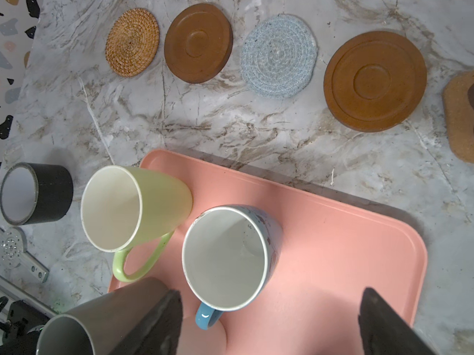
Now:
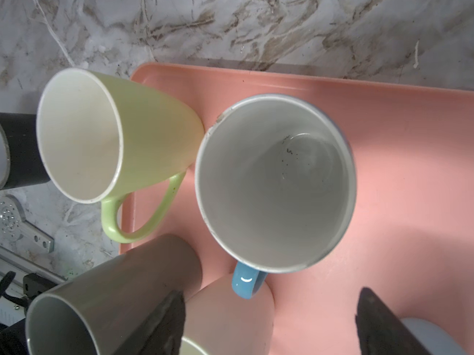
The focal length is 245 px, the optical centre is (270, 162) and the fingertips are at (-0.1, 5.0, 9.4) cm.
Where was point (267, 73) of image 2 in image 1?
[240, 172]
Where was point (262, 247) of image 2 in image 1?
[218, 293]
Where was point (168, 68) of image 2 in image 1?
[174, 155]
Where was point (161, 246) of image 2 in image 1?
[146, 287]
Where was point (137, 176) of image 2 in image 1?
[144, 236]
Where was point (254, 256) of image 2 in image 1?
[211, 299]
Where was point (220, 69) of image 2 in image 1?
[210, 163]
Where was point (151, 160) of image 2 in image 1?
[154, 226]
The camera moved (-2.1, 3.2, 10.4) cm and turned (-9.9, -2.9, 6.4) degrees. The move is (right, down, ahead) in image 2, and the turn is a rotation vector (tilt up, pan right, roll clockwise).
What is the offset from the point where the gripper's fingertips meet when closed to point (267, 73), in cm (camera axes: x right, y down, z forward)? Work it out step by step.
Same point in image 1: (240, 172)
Lens distortion: small, but non-square pixels can throw off triangulation
Estimated depth ≈ 20.6 cm
Right of the camera ≈ -0.3 cm
Down from the camera ≈ -7.0 cm
Offset = (right, down, depth) - fingertips = (-0.3, -7.0, 20.6) - (-0.1, 5.0, 9.4) = (-0.2, -12.0, 11.2) cm
Between the fingers? no
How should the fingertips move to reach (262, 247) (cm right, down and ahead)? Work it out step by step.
Same point in image 1: (218, 293)
Lens distortion: small, but non-square pixels can throw off triangulation
Estimated depth ≈ 13.3 cm
Right of the camera ≈ -0.4 cm
Down from the camera ≈ 4.3 cm
Offset = (right, down, depth) - fingertips = (-0.4, 4.3, 13.3) - (-0.1, 5.0, 9.4) = (-0.3, -0.7, 3.9) cm
Between the fingers? no
